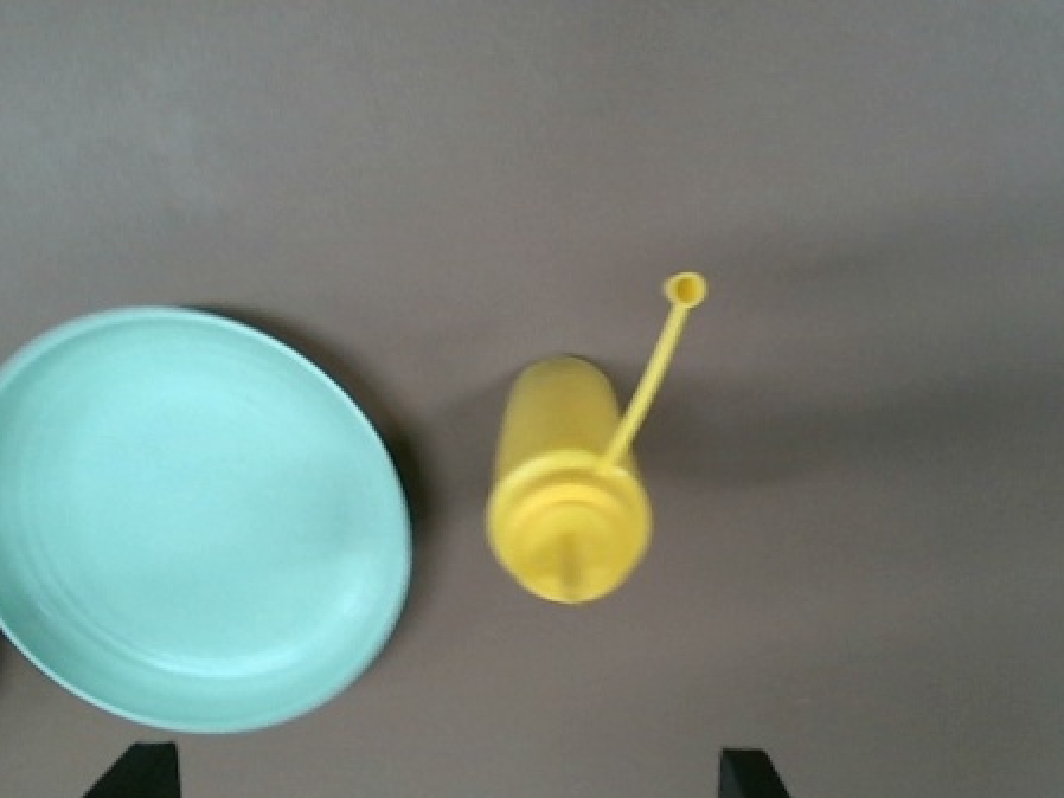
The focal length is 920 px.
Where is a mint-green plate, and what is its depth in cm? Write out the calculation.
Location: (176, 519)
Edge pixels: (14, 354), (348, 687)
Span in the image = sqrt((348 - 14)^2 + (687 - 354)^2) = 472 px
Real span ≈ 20.1 cm
Depth = focal length * real span / span in the image = 920 * 20.1 / 472 = 39.2 cm
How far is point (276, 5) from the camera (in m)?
0.361
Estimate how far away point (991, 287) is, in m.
0.387
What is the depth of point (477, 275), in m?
0.390
